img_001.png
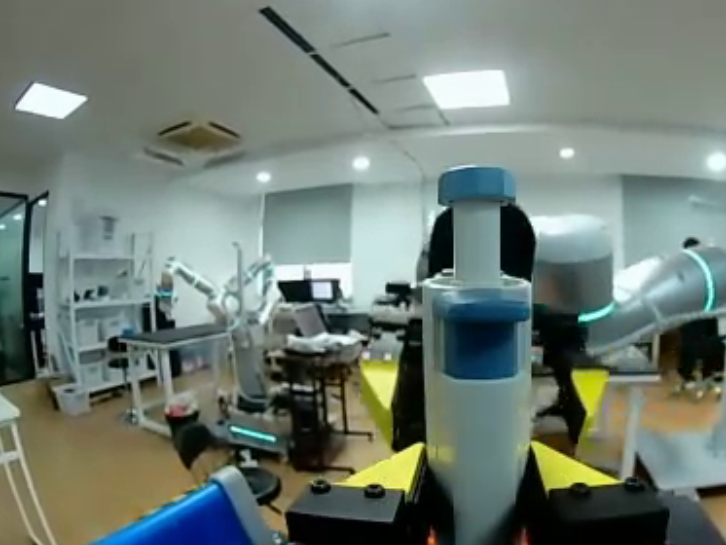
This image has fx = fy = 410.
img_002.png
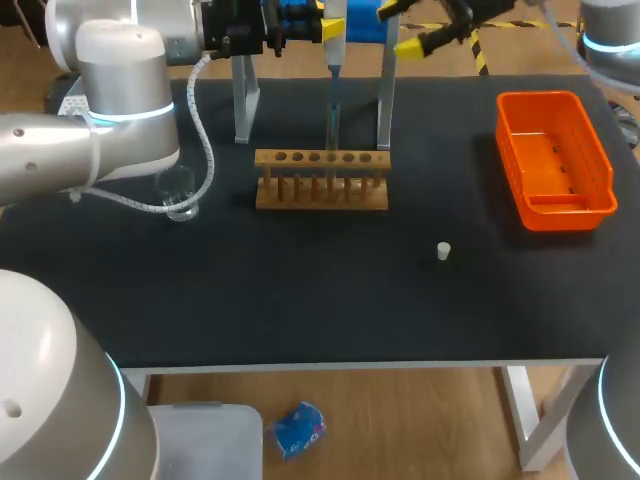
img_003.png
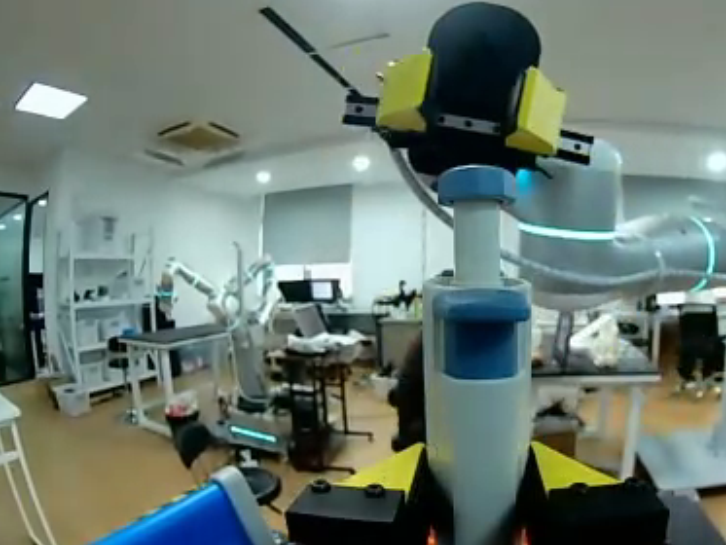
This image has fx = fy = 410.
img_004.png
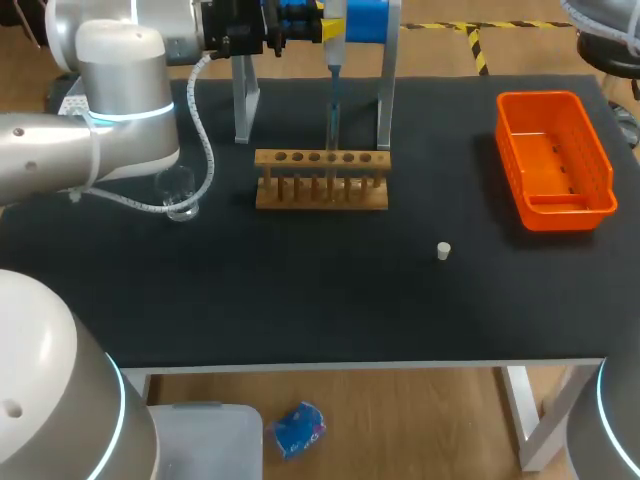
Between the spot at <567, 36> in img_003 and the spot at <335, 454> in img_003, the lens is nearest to the spot at <567, 36> in img_003.
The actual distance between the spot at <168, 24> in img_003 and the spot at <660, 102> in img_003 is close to twelve feet.
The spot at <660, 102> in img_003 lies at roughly eight feet from the camera.
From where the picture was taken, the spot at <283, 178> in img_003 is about eighteen feet away.
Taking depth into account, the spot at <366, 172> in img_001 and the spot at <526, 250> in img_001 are seventeen feet apart.
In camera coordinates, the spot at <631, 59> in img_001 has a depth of seven feet.
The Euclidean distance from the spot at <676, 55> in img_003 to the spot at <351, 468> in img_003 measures eleven feet.
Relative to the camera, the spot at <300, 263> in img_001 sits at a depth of twenty-one feet.
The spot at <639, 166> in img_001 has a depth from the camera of thirteen feet.
